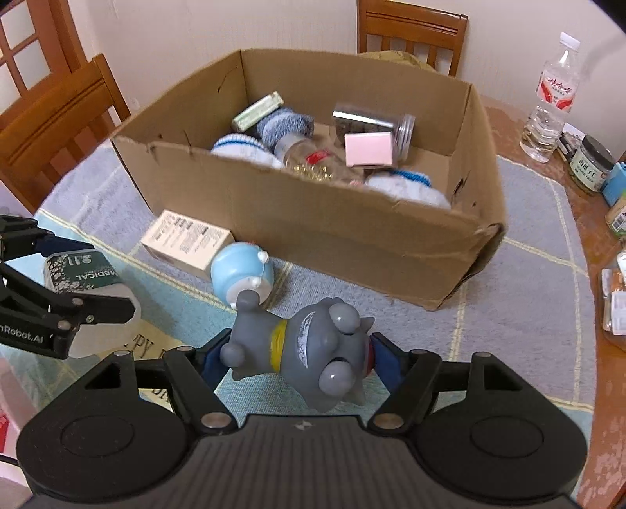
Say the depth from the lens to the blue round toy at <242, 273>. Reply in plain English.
The estimated depth of the blue round toy at <242, 273> from the camera is 18.6 cm.

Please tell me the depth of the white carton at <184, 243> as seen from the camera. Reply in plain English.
The white carton at <184, 243> is at a depth of 22.3 cm.

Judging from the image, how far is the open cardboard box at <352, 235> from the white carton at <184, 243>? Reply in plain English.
The 3D distance between the open cardboard box at <352, 235> and the white carton at <184, 243> comes to 13.7 cm.

